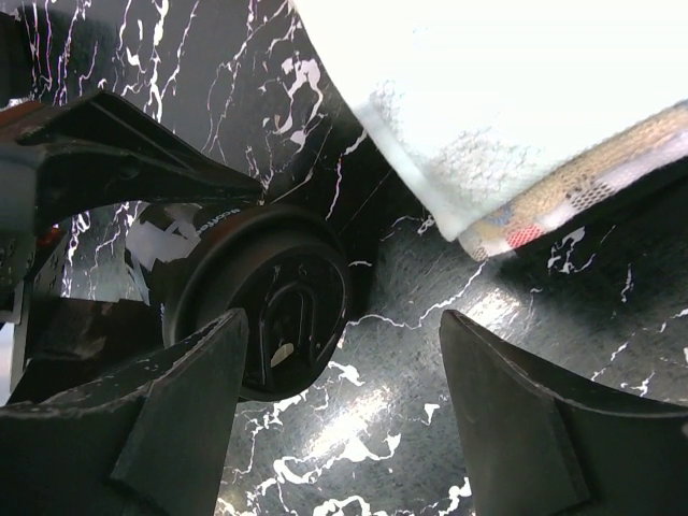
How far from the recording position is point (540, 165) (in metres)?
0.115

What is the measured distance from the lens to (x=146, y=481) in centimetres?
7.5

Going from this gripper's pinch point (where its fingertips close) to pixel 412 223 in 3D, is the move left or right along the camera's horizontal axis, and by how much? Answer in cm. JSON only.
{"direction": "right", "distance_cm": 3.0}

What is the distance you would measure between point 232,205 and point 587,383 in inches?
5.93

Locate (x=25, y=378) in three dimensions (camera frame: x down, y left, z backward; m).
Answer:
(0.047, 0.131, -0.169)

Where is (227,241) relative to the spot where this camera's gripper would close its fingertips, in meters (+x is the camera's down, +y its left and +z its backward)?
(-0.027, 0.041, -0.001)

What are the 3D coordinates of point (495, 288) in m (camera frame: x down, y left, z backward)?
(0.010, -0.059, -0.168)

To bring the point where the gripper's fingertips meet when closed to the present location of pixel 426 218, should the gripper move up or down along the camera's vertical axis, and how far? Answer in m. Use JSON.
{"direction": "up", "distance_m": 0.038}

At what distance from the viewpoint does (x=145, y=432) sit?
75 millimetres

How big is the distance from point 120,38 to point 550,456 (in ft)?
1.092

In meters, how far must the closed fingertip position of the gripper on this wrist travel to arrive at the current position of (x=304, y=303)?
0.032

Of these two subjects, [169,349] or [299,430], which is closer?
[169,349]

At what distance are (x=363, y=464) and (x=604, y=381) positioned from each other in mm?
140

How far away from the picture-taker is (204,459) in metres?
0.105

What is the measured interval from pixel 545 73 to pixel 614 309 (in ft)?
0.277

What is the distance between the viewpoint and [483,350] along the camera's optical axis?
0.341ft

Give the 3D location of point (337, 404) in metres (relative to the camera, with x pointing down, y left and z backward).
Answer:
(0.081, 0.006, -0.238)

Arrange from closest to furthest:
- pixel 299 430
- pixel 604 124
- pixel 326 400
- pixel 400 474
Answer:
pixel 604 124
pixel 400 474
pixel 326 400
pixel 299 430

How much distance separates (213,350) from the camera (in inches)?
4.38

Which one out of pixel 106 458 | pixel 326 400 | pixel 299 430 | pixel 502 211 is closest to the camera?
pixel 106 458

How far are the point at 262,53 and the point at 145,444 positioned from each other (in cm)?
19.3

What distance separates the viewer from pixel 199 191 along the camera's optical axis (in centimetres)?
17.3

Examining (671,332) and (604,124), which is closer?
(604,124)

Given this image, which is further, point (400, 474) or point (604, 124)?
point (400, 474)

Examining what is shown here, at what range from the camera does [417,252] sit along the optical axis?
7.27 inches

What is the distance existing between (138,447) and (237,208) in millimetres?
127

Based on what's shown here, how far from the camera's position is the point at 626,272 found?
14.0 centimetres
